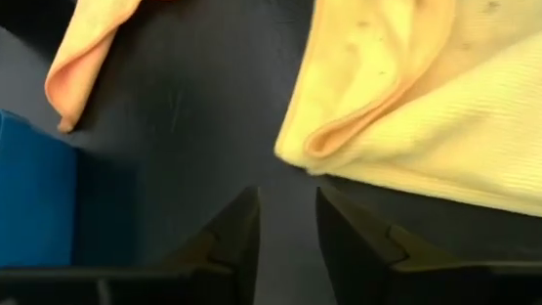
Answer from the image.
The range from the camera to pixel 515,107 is 14.4 cm.
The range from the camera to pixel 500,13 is 18.2 cm.
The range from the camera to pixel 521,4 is 17.9 cm.
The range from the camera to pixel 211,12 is 27.3 cm.
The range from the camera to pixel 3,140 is 22.4 cm.
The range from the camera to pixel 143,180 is 24.3 cm.
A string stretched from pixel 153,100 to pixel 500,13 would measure 24.8 cm.
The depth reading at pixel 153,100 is 26.5 cm.
